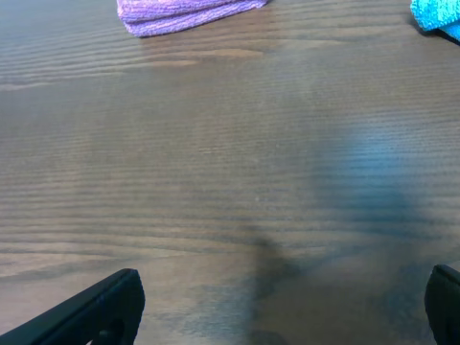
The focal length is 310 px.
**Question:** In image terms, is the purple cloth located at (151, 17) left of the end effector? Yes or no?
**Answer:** Yes

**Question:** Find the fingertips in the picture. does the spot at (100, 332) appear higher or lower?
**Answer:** Lower

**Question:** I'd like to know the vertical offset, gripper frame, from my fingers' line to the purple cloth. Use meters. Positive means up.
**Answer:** +0.076

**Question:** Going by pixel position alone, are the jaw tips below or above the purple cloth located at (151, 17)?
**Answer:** Below

